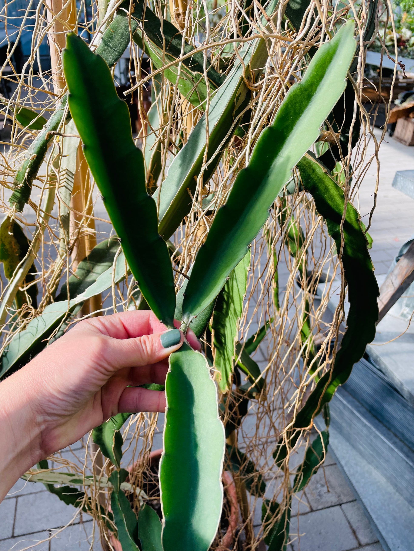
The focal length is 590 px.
Prompt: Who's closer to the camera, point (x=0, y=450) or point (x=122, y=379)?
Response: point (x=0, y=450)

Prompt: i need the depth for the dark green cactus segment seen at (x=355, y=290)
In centimetres, please.
Response: 85.0

Prompt: is the camera less than 50 centimetres away from point (x=142, y=216)
(yes/no)
Response: no

Prompt: What's the z-distance of point (x=201, y=64) from the camera? In centimetres, please.
Response: 86.9

Prompt: how far is it the dark green cactus segment seen at (x=355, y=290) to point (x=0, y=450)
In centimetres, please.
Response: 53.8

Prompt: How far is point (x=142, y=216) to point (x=122, y=379)? In centimetres, please.
Response: 36.3

